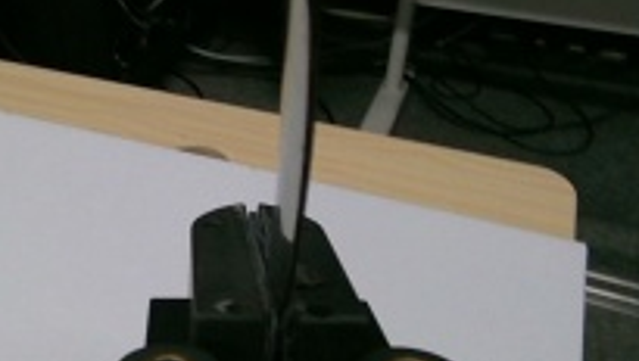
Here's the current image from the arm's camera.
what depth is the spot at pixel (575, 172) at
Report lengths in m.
Maybe 1.62 meters.
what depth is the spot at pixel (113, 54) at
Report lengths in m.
Maybe 1.52 meters.
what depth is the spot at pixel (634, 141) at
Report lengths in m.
Maybe 1.72 meters.
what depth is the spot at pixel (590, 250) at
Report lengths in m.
Maybe 1.42 meters.
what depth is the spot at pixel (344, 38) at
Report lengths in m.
Maybe 1.91 meters.
